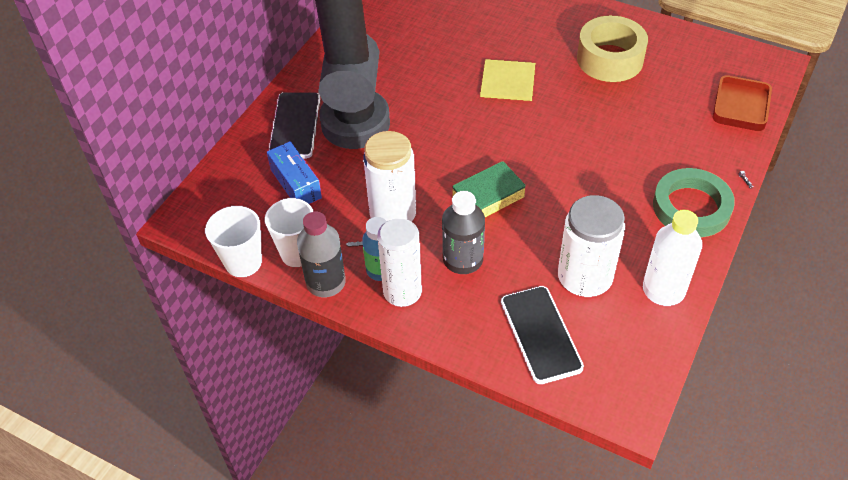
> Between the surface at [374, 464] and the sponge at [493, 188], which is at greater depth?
the surface at [374, 464]
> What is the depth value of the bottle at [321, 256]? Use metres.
~1.21 metres
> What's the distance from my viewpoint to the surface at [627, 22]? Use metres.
~1.55 metres
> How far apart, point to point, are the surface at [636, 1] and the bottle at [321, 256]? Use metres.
~2.23 metres
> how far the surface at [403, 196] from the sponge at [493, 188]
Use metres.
~0.15 metres
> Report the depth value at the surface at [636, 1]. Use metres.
~3.10 metres
